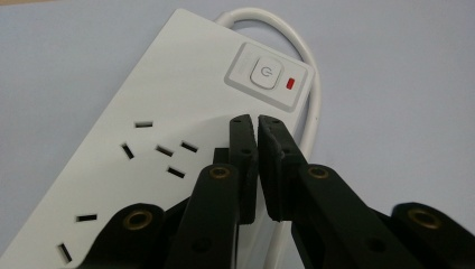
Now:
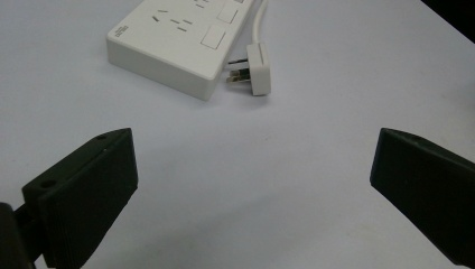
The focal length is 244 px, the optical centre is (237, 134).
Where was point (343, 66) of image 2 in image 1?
out of view
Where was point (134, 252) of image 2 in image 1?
out of view
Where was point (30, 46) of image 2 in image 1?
out of view
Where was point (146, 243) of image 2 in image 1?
out of view
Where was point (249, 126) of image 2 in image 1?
out of view
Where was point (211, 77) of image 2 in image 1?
out of view
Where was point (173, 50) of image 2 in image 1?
out of view
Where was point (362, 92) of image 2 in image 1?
out of view
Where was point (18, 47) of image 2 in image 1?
out of view
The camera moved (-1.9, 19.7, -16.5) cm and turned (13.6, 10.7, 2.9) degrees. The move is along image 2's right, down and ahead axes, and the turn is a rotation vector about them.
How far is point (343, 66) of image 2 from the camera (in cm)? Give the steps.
Same point in image 1: out of view, so can't triangulate
Estimated depth ≈ 28.2 cm
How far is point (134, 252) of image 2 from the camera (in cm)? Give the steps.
Same point in image 1: out of view, so can't triangulate
Estimated depth ≈ 12.9 cm
